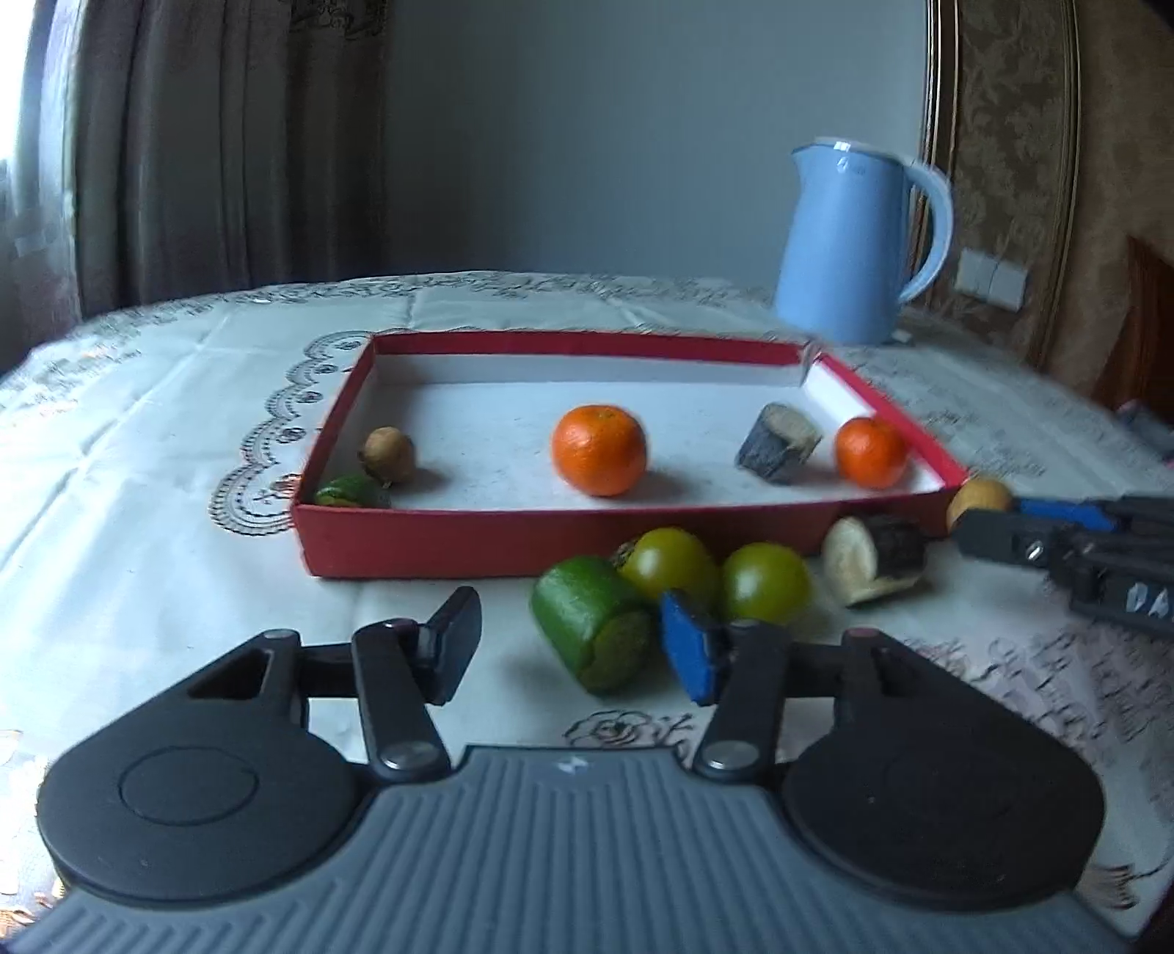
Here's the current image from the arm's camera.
Would you mind estimating how wide the green fruit chunk near (596, 621) is?
A. 30 millimetres
B. 19 millimetres
A
Which sits closer to the camera, the green fruit chunk near (596, 621) or the red tray, in this frame?
A. the red tray
B. the green fruit chunk
B
need distance the red tray near (478, 402) to the green fruit chunk near (596, 621)
A. 205 millimetres
B. 123 millimetres
A
